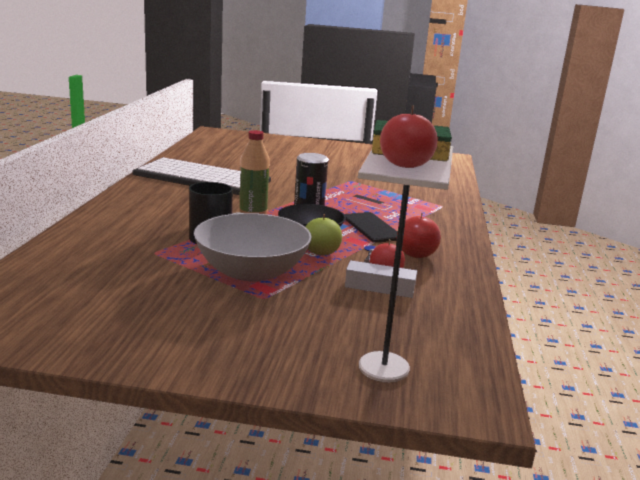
In the real scene, the bowl seen at 252,242 and the bottle seen at 254,175 are separated by 0.19 metres, point to point.
A straight line from the phone seen at 372,227 to the spot at 577,161 would be 2.64 metres long.
The keyboard seen at 188,173 appears at a camera distance of 1.59 metres.
